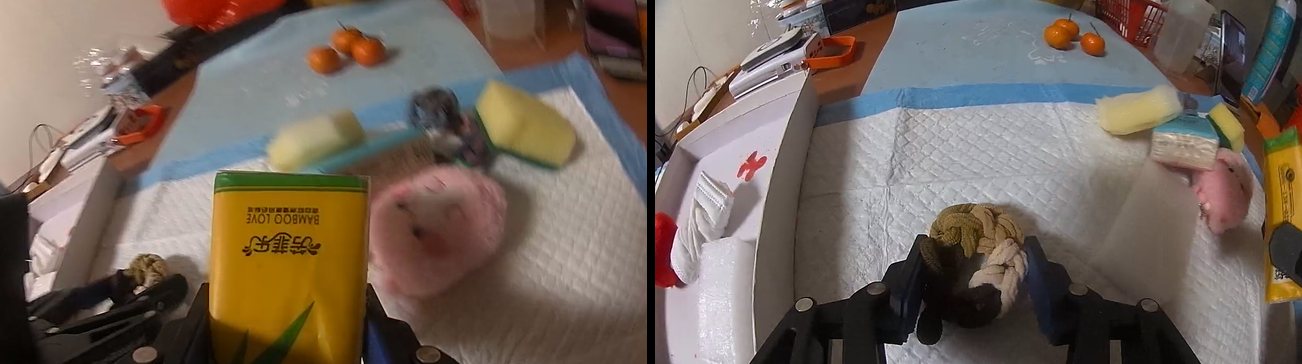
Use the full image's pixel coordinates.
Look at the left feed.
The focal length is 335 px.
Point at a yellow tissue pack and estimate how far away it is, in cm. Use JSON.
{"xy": [290, 271], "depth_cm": 9.8}
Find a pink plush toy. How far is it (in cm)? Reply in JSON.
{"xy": [439, 233], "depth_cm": 13.9}
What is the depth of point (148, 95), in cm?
56.3
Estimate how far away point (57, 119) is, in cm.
96.8
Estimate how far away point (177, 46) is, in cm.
54.1
